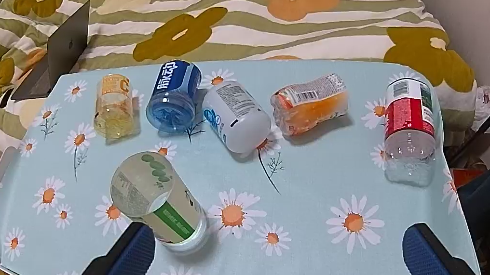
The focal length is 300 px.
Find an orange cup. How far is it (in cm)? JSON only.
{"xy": [309, 102], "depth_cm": 34.3}
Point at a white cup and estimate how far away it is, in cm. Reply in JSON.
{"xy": [235, 114], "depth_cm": 32.9}
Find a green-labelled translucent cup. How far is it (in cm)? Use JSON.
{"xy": [160, 199], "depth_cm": 22.1}
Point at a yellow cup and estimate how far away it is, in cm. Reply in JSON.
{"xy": [113, 105], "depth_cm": 35.6}
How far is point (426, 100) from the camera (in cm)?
33.6
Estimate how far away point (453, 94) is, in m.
0.555
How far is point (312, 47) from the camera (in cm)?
65.2
